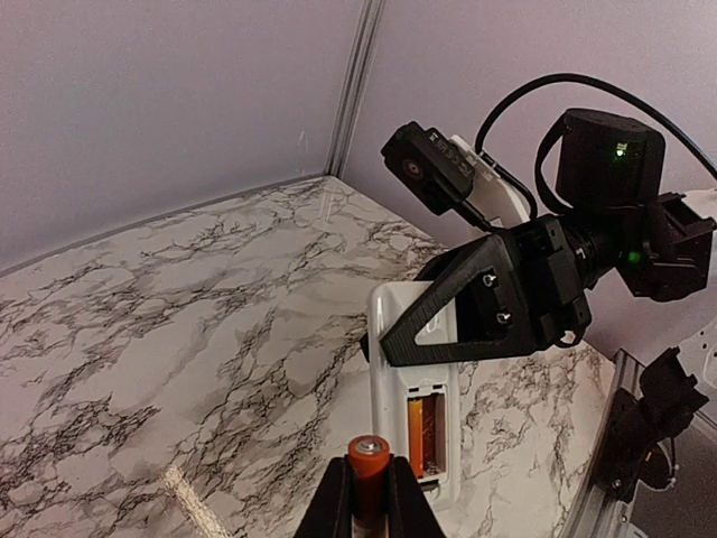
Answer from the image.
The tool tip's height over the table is 24.3 centimetres.
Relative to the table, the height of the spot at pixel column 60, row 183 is 9.2 centimetres.
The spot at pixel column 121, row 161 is 10.1 centimetres above the table.
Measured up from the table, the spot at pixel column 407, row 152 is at 27.6 centimetres.
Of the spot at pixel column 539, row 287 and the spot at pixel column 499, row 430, the spot at pixel column 499, row 430 is lower.
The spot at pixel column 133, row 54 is 26.5 centimetres above the table.
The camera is 33.9 centimetres above the table.
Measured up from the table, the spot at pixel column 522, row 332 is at 22.5 centimetres.
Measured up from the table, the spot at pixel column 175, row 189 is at 2.7 centimetres.
